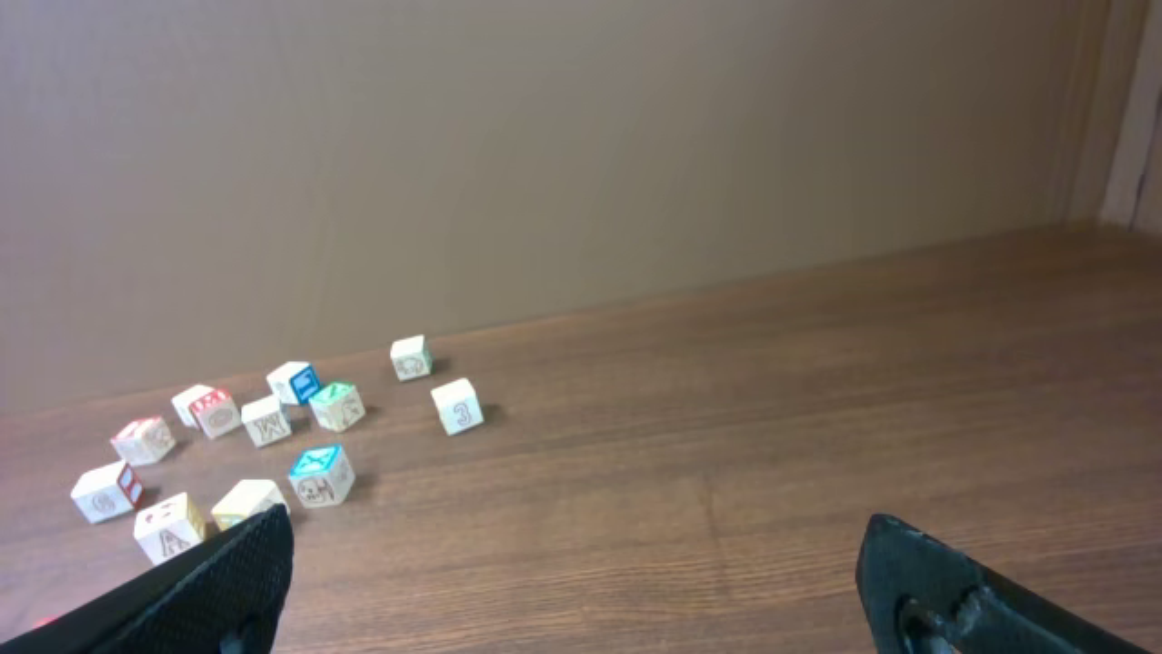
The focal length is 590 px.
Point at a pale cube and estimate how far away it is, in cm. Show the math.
Location: (454, 396)
Opposite edges: (450, 384), (466, 427)
Size in the image = √((466 - 450)² + (427 - 384)²) = 46 px
True size ≈ 3.5 cm
Depth = focal length × true size / size in the image = 590 × 3.5 / 46 = 44.9 cm
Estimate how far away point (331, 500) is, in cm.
40.7
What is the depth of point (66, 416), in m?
0.636
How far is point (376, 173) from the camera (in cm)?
56.4
